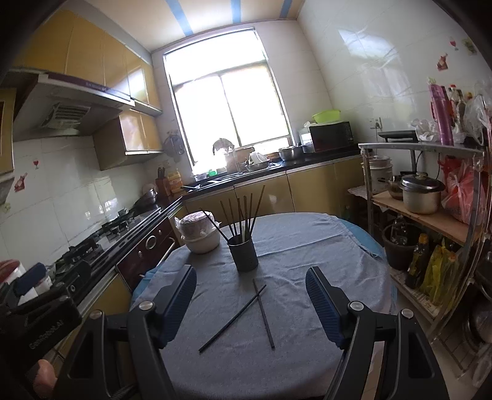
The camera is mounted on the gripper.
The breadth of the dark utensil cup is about 0.07 m.
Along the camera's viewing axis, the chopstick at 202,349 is 0.33 m out.
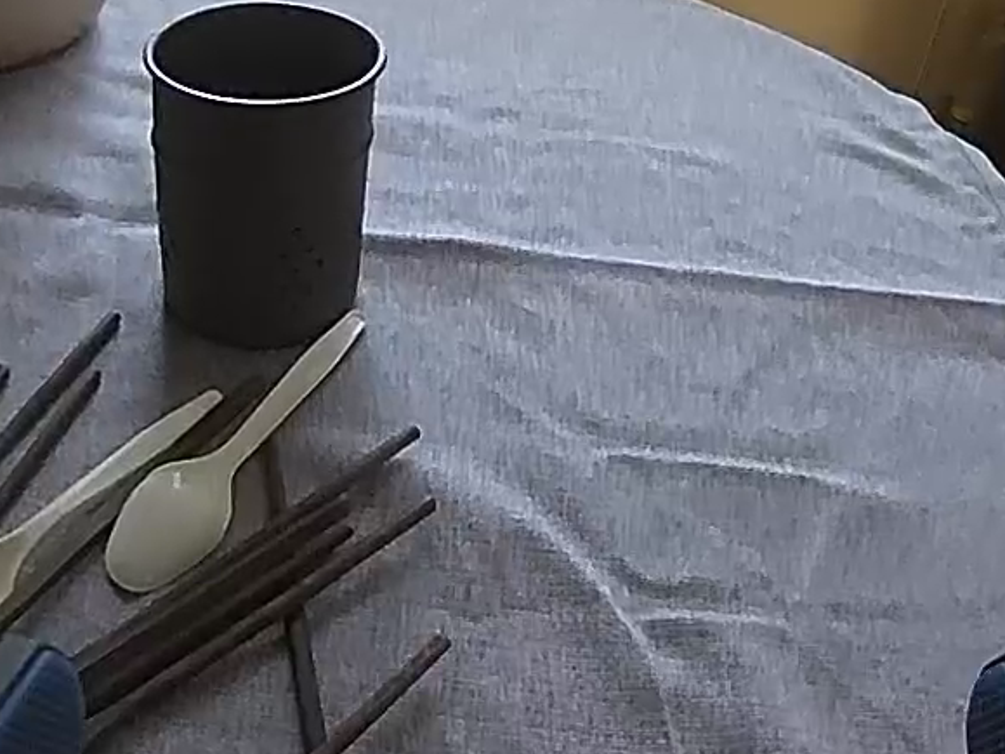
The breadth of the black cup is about 0.07 m.
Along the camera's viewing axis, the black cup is 0.33 m out.
